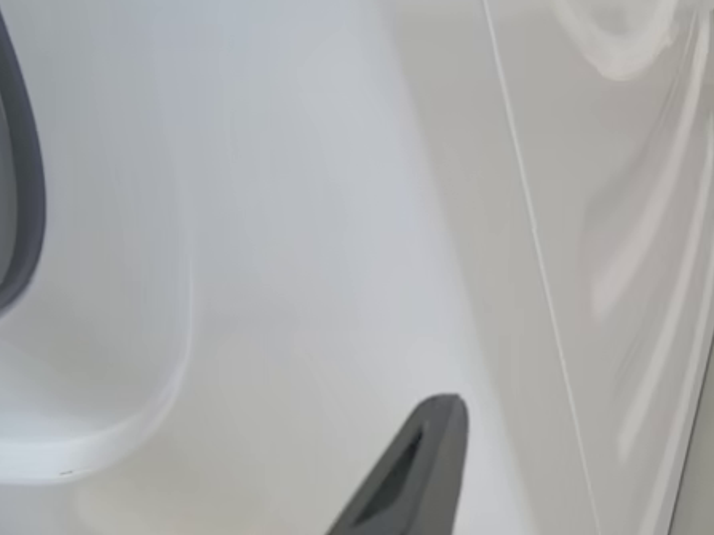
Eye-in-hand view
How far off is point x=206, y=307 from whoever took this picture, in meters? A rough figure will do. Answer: 0.28 meters
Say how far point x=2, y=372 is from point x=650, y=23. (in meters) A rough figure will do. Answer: 0.35 meters
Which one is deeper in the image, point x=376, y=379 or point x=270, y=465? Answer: Point x=270, y=465
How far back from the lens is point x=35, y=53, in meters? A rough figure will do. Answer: 0.27 meters
